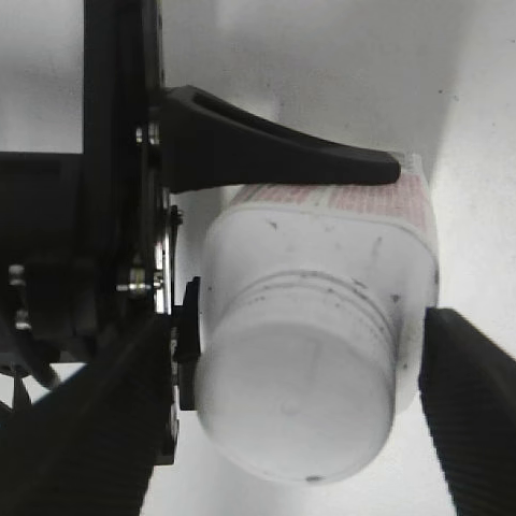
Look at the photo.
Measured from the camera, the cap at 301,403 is 97 millimetres away.
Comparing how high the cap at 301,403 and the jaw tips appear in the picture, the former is lower.
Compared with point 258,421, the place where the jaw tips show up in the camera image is higher.
